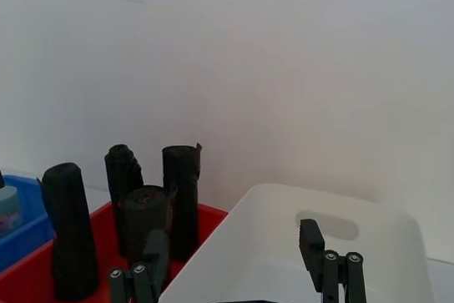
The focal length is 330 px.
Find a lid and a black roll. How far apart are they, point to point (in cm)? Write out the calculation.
Lid: at (2, 200), depth: about 45.3 cm
Black roll: at (75, 277), depth: about 37.2 cm
Offset in the image plane: about 15.6 cm
Depth offset = 45.3 - 37.2 = 8.1 cm
Distance = sqrt(offset in the image plane^2 + depth offset^2) = sqrt(15.6^2 + 8.1^2) = 17.6 cm
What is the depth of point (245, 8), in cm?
45.1
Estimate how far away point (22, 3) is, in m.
0.585
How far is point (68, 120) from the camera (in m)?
0.634
